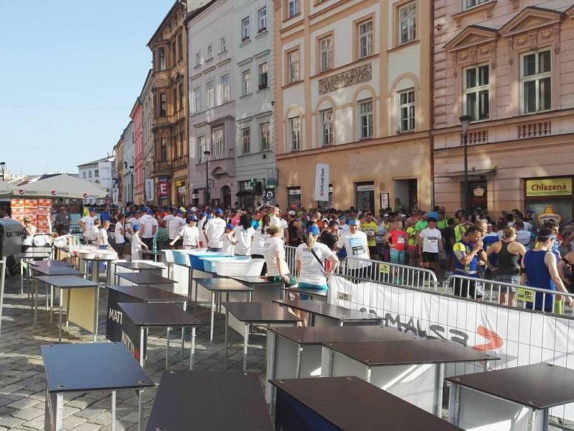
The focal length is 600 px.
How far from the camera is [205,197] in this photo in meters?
38.2

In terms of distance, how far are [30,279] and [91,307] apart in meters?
5.12

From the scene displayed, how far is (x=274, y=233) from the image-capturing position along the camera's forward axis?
9.43 metres

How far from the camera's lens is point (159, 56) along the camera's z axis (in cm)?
4878

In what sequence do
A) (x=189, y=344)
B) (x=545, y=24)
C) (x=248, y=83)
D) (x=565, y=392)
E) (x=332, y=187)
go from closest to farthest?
(x=565, y=392) → (x=189, y=344) → (x=545, y=24) → (x=332, y=187) → (x=248, y=83)

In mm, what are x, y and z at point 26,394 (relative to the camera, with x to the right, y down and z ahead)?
(-2610, 1797, 6012)

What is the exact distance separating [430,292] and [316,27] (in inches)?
904

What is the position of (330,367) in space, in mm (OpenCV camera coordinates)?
(340, 1190, 4695)

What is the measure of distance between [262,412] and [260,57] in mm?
30818

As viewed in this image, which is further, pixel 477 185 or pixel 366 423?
pixel 477 185

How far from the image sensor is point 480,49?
1969 cm

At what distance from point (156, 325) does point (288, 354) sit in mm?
1284

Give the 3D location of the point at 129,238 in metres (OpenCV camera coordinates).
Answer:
(-4.94, 0.73, 18.78)

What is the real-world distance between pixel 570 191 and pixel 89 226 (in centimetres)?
1378

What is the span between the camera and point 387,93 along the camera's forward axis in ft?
76.8

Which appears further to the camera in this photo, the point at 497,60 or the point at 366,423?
the point at 497,60

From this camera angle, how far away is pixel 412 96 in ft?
74.0

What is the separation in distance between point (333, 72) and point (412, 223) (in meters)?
12.1

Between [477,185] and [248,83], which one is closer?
[477,185]

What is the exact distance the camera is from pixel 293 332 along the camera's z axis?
5.00 m

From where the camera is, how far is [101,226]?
15.9 m

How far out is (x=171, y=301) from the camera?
22.4 feet

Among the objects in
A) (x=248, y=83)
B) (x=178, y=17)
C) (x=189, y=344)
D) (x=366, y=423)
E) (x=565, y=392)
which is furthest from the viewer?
(x=178, y=17)
